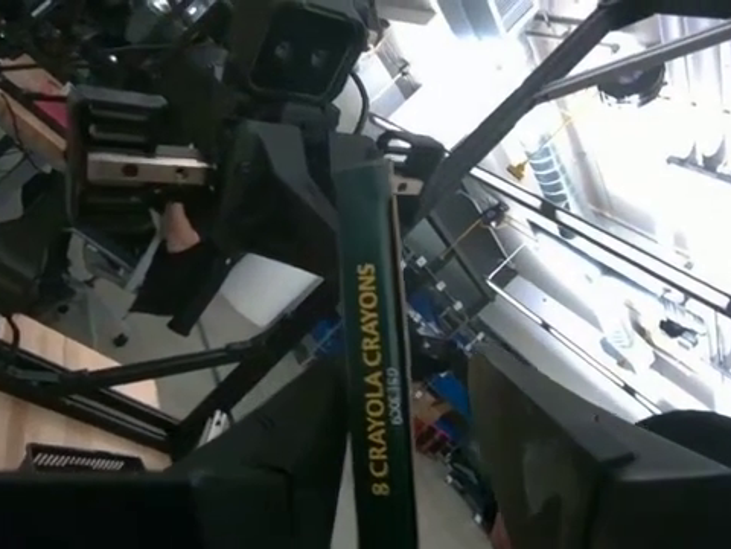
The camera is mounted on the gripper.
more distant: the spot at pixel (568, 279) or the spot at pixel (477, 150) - the spot at pixel (568, 279)
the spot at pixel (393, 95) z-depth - 459.9 cm
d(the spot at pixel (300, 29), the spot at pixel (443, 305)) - 524.3 cm
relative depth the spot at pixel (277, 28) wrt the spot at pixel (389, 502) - 13.2 cm
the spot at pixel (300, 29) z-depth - 21.8 cm
